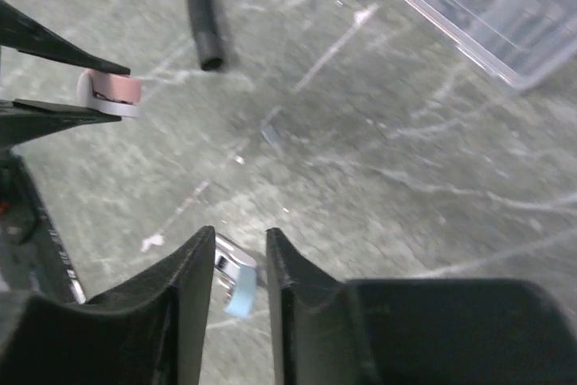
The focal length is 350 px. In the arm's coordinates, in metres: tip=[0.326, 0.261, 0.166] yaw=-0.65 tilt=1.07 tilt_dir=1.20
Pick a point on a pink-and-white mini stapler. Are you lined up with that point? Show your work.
Pink-and-white mini stapler: at (109, 92)
Spot straight below the gripper: (335, 235)
Gap right in the picture ≈ -0.120 m
Gap up in the picture ≈ 0.098 m
Picture right, in the arm's axes = (cos(yaw), sin(yaw)) = (cos(-0.65), sin(-0.65)) = (0.796, -0.605)
Picture up, in the arm's axes = (-sin(yaw), cos(yaw)) = (0.605, 0.796)
Move = gap right * picture right + gap up * picture up = -0.120 * (0.796, -0.605) + 0.098 * (0.605, 0.796) = (-0.036, 0.151) m
Target = tip + move = (0.326, 0.261) + (-0.036, 0.151) = (0.290, 0.412) m
Length of the move = sqrt((-0.036)^2 + 0.151^2) = 0.155 m
Lined up (within 0.02 m)? 0.155 >= 0.02, so no
